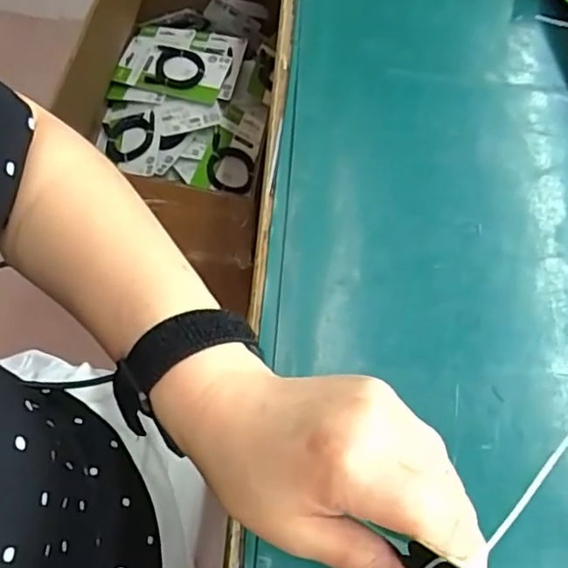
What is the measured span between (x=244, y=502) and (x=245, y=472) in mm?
13

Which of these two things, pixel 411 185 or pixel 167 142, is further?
pixel 167 142

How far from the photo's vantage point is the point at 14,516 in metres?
0.241

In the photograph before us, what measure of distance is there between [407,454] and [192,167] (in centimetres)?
86.6

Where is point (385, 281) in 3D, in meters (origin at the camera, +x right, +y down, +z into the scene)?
(0.067, 0.000, 0.405)

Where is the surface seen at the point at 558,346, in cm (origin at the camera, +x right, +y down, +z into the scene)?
(17.7, 4.1, 39.0)

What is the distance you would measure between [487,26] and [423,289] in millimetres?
243

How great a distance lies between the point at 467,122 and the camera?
0.469 metres

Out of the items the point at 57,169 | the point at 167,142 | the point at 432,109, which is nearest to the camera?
the point at 57,169

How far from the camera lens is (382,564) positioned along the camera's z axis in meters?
0.223

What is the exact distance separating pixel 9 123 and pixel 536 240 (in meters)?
0.334

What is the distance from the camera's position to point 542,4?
1.704 feet

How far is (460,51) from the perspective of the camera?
19.64 inches

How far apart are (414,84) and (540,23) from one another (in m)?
0.124

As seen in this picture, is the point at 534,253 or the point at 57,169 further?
the point at 534,253

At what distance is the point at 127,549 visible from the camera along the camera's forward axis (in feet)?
1.261

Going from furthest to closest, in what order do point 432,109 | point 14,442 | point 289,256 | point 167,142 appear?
1. point 167,142
2. point 432,109
3. point 289,256
4. point 14,442

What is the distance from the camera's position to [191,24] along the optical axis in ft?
3.740

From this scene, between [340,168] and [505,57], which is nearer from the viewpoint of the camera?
[340,168]

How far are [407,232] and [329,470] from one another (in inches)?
9.80

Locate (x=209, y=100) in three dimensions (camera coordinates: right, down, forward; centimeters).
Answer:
(-11.9, -28.7, 101.1)

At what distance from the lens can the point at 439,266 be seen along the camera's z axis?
41.2 centimetres

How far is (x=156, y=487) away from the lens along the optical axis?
431 mm
